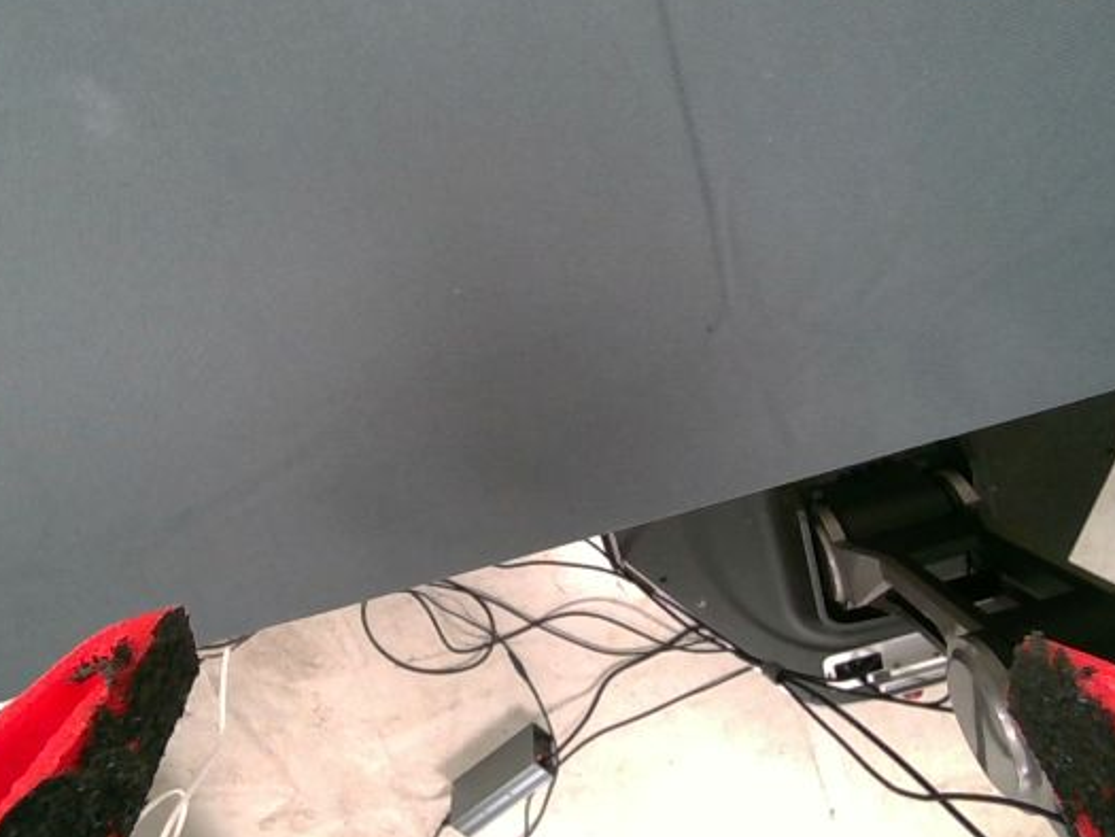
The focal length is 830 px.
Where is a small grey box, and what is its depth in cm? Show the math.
Position in the image: (521, 765)
Opposite edges: (449, 816), (551, 743)
Span in the image = sqrt((551 - 449)**2 + (816 - 743)**2) = 125 px
Actual span ~ 26.0 cm
Distance from the camera = focal length * actual span / span in the image = 830 * 26.0 / 125 = 172.6 cm
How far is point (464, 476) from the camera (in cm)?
31.2
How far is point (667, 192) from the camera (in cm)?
27.1
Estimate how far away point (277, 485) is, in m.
0.310
